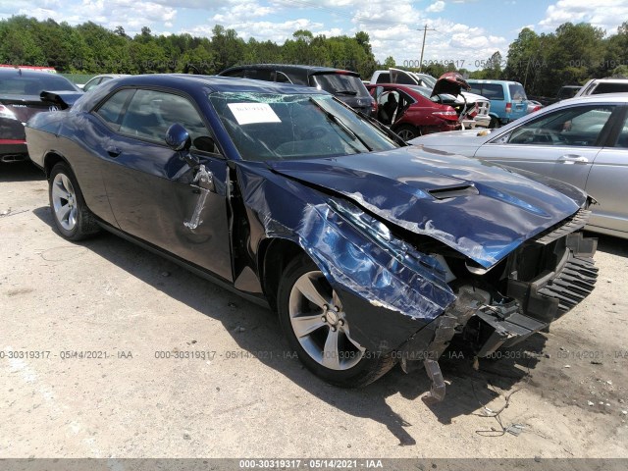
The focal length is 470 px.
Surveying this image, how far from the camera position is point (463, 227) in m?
2.37

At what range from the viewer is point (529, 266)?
2.74 metres

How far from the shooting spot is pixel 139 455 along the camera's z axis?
225cm

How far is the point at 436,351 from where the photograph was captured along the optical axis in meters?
2.18

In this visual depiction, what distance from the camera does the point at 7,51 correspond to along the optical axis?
243 ft

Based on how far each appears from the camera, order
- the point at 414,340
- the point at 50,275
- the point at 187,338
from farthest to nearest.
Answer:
the point at 50,275 → the point at 187,338 → the point at 414,340

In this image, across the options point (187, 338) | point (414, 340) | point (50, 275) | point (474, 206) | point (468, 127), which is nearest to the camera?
point (414, 340)

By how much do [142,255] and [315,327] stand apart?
2566 mm

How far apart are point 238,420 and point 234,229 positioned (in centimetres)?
115

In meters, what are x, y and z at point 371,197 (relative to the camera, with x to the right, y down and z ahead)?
(0.31, -0.21, 2.56)

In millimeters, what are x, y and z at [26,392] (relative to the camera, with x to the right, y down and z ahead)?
(-1631, 892, 2666)

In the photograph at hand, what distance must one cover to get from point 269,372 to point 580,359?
2.08 m

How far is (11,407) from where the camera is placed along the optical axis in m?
2.54

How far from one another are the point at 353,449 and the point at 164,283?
2.39 m

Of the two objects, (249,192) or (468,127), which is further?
(468,127)

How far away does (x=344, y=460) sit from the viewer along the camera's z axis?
2.25 metres

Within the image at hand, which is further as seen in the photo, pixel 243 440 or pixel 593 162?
pixel 593 162

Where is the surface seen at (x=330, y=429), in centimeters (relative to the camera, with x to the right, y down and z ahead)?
(8, 101, 246)

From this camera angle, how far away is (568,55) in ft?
172

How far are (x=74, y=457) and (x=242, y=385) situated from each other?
923 mm

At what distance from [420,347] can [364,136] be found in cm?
211

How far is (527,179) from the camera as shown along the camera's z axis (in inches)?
131

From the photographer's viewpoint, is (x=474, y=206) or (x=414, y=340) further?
(x=474, y=206)
